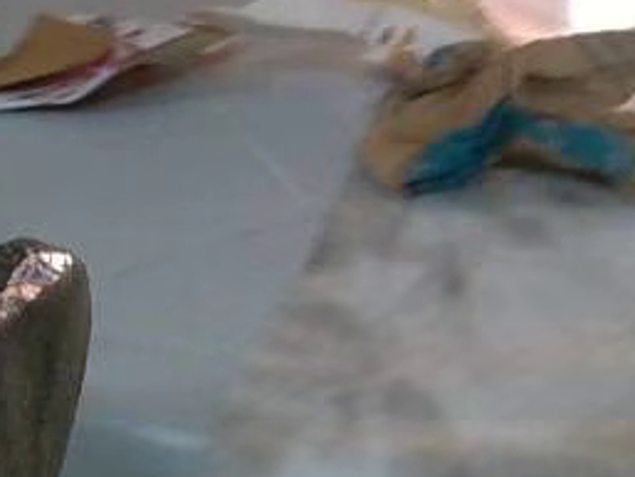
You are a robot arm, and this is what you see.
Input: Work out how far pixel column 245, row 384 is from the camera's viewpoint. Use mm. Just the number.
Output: 247
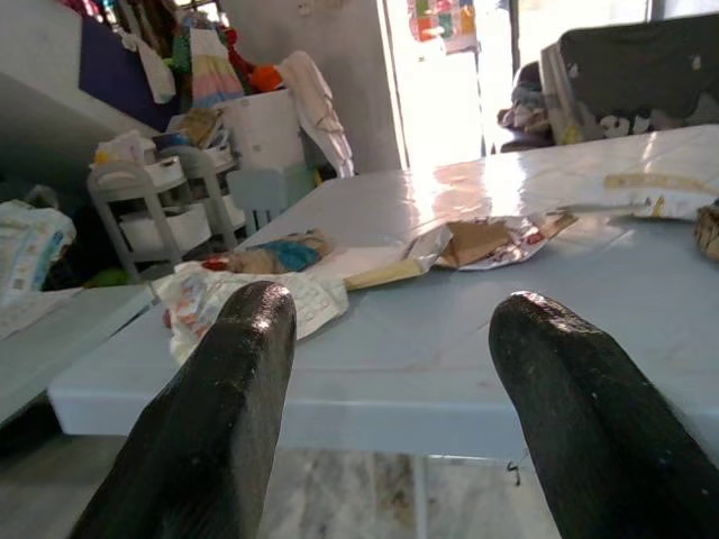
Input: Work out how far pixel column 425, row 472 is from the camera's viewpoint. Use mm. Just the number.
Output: 778
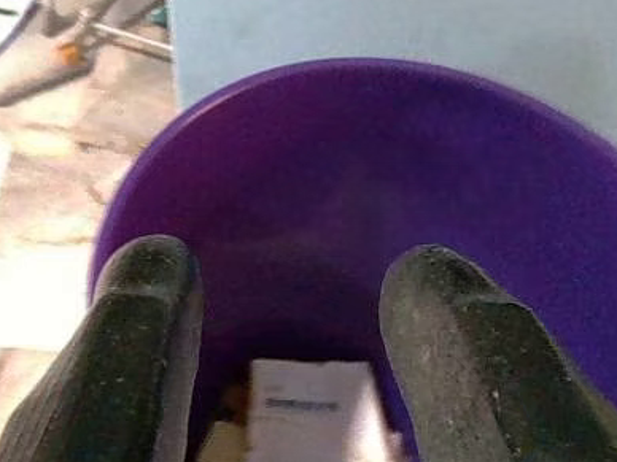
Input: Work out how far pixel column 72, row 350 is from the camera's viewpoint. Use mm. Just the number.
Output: 66
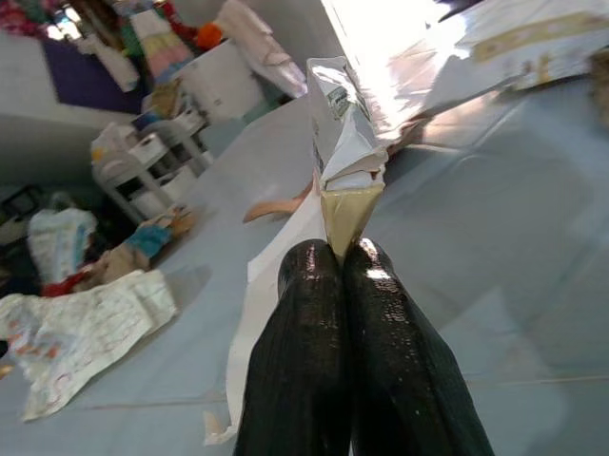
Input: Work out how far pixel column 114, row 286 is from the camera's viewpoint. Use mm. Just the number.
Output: 310
